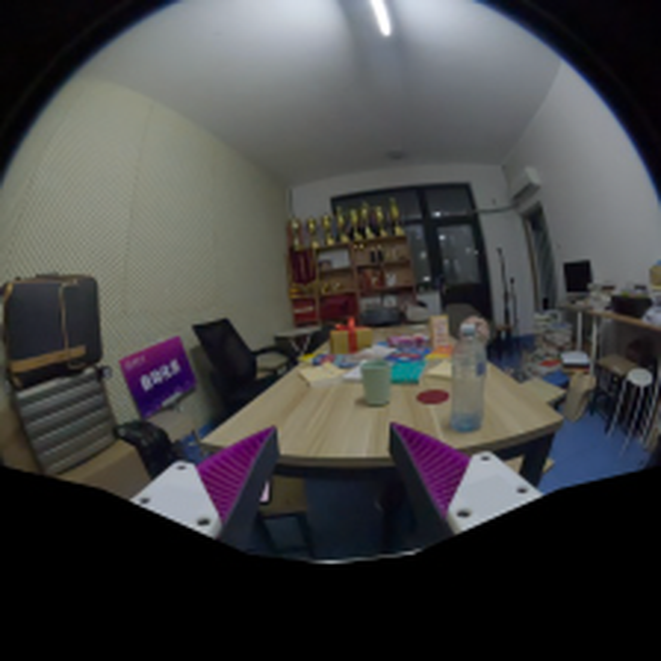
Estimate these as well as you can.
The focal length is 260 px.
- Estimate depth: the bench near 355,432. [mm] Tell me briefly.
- The camera is separated from the bench near 355,432 by 514 mm.
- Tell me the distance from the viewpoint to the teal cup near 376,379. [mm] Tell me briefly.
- In this image, the depth of the teal cup near 376,379 is roughly 630 mm.
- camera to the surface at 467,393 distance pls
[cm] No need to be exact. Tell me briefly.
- The range from the camera to the surface at 467,393 is 40 cm.
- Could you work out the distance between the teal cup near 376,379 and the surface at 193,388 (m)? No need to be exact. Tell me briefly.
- The teal cup near 376,379 and the surface at 193,388 sit about 1.72 m from each other.
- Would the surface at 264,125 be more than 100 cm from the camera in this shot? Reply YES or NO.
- YES.
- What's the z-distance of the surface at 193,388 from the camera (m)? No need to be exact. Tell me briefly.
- In camera coordinates, the surface at 193,388 has a depth of 1.80 m.
